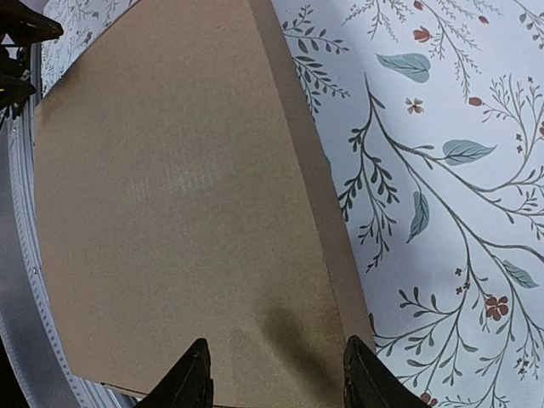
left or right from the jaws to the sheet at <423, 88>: Right.
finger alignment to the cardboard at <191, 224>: 4 cm left; 3 cm up.
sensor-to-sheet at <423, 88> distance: 14 cm.
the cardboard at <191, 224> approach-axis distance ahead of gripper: 5 cm.
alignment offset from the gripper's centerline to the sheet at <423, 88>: 9 cm right; 9 cm up.
